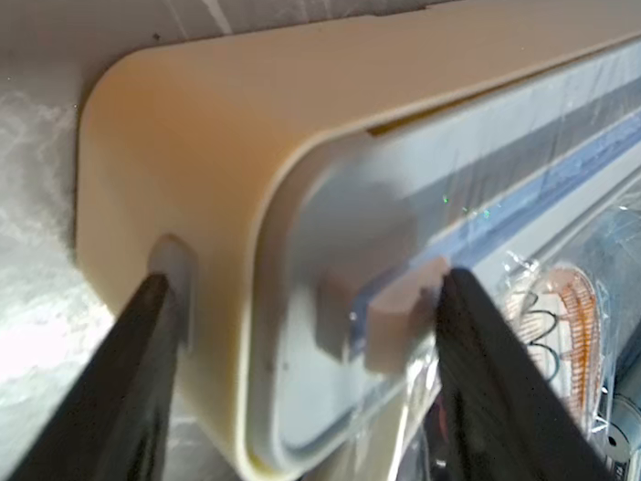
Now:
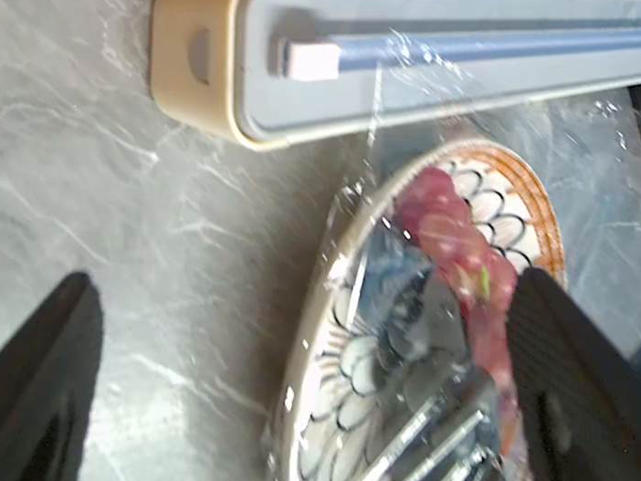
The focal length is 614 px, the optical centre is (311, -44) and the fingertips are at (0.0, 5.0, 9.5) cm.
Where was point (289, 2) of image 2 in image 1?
[363, 181]
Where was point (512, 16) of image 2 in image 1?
[615, 86]
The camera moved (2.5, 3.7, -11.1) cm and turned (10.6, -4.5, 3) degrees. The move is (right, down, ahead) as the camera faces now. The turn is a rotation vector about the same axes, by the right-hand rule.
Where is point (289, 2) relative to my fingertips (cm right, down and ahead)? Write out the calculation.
Same point in image 1: (363, 181)
Lens distortion: small
With the camera's turn undone = (363, 181) rotated by (-10.6, 4.5, -3) degrees = (435, 320)
Shift in y = 320 − 2 = 318 px
Pixels from centre = 320 − (-44) = 364 px
Depth = (focal length × move down − pixels from centre × move ahead) / shift = (614 × 3.7 − 364 × (-11.1)) / 318 = (2271.8 − (-4040.4)) / 318 = 6312.2 / 318 = 19.8 cm
Right of the camera = (x − centre x) × depth / focal length = (289 − 311) × 19.8 / 614 = -0.7 cm
Down from the camera = (y − centre y) × depth / focal length = (2 − (-44)) × 19.8 / 614 = 1.5 cm
From the fingertips = (right, down, depth) − fingertips = (-0.7, 1.5, 19.8) − (0.0, 5.0, 9.5) = (-0.7, -3.5, 10.3) cm
If I closed now, would that point be between the fingertips? no
